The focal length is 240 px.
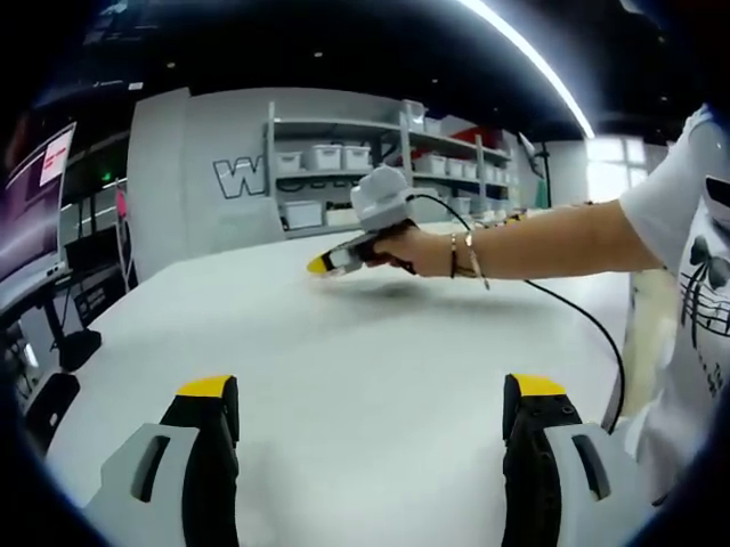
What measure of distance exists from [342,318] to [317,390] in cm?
12.0

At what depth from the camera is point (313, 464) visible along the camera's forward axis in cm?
9.6

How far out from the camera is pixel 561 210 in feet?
0.703

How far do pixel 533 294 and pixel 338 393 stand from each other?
0.289 metres

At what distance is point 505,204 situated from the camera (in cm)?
355.4

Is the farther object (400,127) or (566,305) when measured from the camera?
(400,127)

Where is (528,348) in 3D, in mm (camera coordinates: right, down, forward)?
(142, 66, 173)

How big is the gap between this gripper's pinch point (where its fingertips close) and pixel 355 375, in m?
0.057

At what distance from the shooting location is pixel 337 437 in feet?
0.380

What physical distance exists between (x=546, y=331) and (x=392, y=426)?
18.4 centimetres

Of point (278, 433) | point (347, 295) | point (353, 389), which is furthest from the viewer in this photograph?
point (347, 295)

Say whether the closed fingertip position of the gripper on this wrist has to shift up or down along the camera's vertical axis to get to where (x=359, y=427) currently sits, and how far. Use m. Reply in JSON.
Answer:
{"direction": "down", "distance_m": 0.042}

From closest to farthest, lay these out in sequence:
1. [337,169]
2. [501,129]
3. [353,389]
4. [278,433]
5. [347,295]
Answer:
1. [278,433]
2. [353,389]
3. [347,295]
4. [337,169]
5. [501,129]

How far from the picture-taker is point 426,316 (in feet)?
0.862

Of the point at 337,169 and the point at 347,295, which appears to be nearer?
the point at 347,295

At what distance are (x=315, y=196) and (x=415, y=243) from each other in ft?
8.849

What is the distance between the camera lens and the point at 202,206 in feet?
6.802

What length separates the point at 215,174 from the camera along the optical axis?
6.844ft

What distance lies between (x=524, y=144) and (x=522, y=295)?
6.509 ft

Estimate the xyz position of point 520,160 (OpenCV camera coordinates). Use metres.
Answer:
(3.172, -2.371, 3.907)

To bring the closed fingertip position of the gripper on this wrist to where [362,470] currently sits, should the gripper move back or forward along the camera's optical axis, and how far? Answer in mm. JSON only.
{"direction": "back", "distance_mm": 32}

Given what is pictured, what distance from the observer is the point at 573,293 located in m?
0.261

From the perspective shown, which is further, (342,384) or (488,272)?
(488,272)

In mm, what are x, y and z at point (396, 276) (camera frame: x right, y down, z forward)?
(48, 5, 419)

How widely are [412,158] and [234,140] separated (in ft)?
7.759

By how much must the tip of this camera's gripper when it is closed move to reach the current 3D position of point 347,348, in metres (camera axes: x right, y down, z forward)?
(-0.017, 0.017, 0.088)

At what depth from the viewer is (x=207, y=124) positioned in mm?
1874
